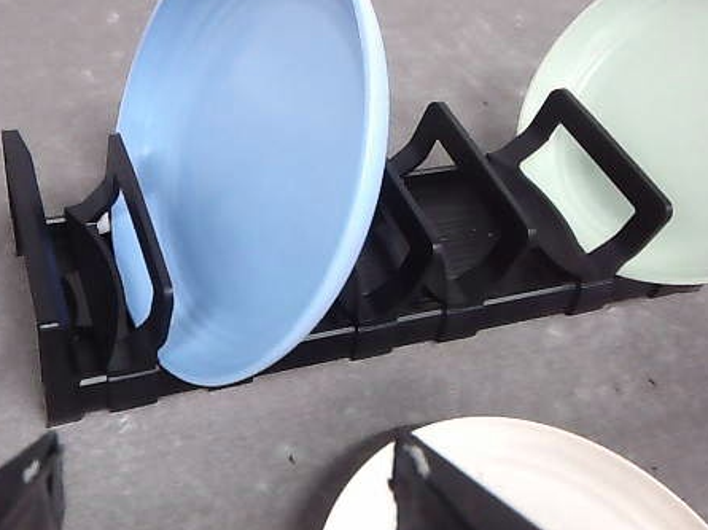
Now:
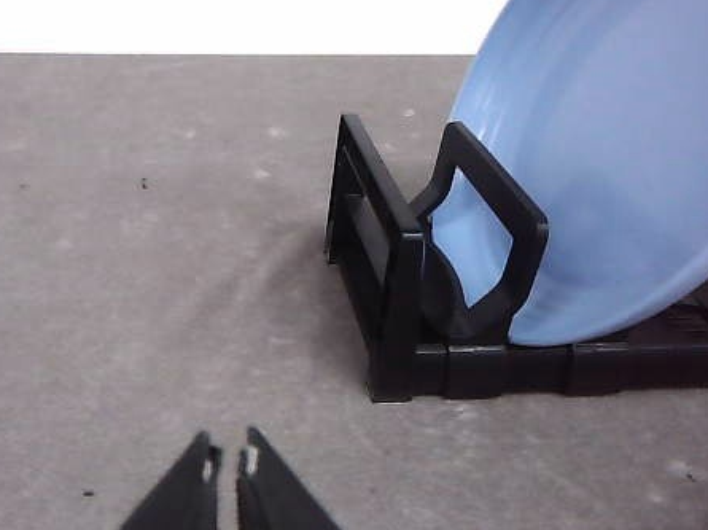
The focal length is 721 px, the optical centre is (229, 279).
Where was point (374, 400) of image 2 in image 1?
[49, 424]
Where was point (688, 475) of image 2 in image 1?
[290, 457]
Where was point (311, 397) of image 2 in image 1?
out of view
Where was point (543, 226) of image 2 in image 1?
[169, 291]
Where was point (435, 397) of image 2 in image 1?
[104, 410]
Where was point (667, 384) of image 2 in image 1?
[290, 368]
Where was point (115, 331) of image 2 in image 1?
out of view
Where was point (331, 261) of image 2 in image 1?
[18, 254]
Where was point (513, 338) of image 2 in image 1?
[162, 362]
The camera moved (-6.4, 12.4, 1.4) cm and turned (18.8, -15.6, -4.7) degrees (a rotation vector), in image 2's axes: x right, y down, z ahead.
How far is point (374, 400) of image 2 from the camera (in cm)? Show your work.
Match in image 1: (49, 424)
Lens distortion: small
With the camera's turn undone = (49, 424) rotated by (-18.8, 15.6, 4.7) degrees = (218, 679)
Parallax in y = 679 - 400 = 279 px
Pixels from centre = 679 - 279 = 400 px
Depth = (focal length · move down - pixels from centre · move ahead) / parallax = (721 · 12.4 - 400 · 1.4) / 279 = (8940.4 - 560) / 279 = 8380.4 / 279 = 30.0 cm
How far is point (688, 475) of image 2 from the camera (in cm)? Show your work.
Match in image 1: (290, 457)
Lens distortion: small
With the camera's turn undone = (290, 457) rotated by (-18.8, 15.6, 4.7) degrees = (497, 781)
Parallax in y = 781 - 475 = 306 px
Pixels from centre = 781 - 279 = 502 px
Depth = (focal length · move down - pixels from centre · move ahead) / parallax = (721 · 12.4 - 502 · 1.4) / 306 = (8940.4 - 702.8) / 306 = 8237.6 / 306 = 26.9 cm
